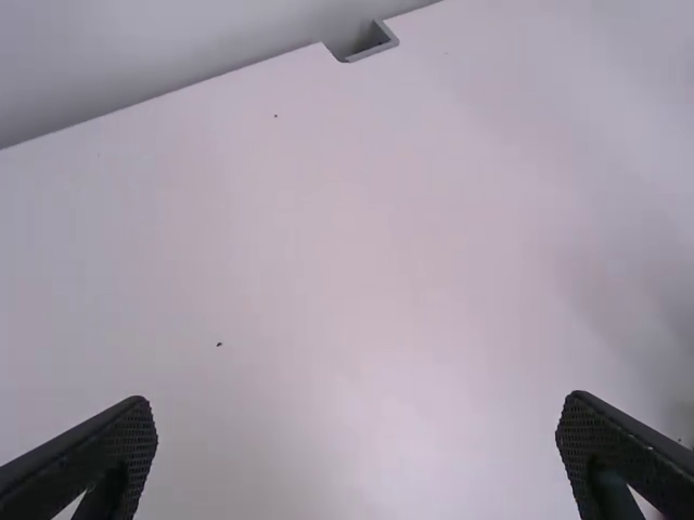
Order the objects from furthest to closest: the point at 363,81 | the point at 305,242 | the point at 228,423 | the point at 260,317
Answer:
the point at 363,81
the point at 305,242
the point at 260,317
the point at 228,423

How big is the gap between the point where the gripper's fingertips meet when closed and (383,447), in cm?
16.6

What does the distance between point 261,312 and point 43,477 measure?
0.646ft

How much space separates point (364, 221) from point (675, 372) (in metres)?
0.249

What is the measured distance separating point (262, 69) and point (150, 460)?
0.314 meters

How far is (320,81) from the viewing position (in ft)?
1.119

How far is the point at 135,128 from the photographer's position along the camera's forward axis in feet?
0.955

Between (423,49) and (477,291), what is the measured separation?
232 mm

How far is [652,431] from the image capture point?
72 millimetres

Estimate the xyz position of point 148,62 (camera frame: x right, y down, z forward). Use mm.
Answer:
(-150, -146, 302)

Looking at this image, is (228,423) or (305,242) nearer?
(228,423)

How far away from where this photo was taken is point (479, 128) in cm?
35.7

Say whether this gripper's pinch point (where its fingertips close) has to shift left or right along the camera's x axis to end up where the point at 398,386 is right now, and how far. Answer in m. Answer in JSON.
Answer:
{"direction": "right", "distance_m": 0.025}

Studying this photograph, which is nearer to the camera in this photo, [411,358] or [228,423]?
[228,423]

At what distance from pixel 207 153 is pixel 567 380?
0.292 m

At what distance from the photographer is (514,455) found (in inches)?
10.11

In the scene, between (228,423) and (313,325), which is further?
(313,325)

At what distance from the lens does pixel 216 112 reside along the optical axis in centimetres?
31.0

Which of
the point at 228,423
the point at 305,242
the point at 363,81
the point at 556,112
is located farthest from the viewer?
the point at 556,112

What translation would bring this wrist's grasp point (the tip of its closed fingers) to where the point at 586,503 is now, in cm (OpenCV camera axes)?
(4.6, 1.4, -1.0)

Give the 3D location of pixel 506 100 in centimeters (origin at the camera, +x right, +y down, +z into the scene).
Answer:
(13.5, -14.7, 37.7)

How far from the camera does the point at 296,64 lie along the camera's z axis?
344 mm

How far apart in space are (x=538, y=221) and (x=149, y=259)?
28.1cm

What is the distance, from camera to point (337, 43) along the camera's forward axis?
40.0 centimetres

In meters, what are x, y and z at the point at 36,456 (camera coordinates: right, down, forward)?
(-0.050, 0.030, 0.066)

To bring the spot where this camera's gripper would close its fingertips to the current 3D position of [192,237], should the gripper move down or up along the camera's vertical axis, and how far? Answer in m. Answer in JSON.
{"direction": "up", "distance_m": 0.051}

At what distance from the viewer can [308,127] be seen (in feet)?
1.052
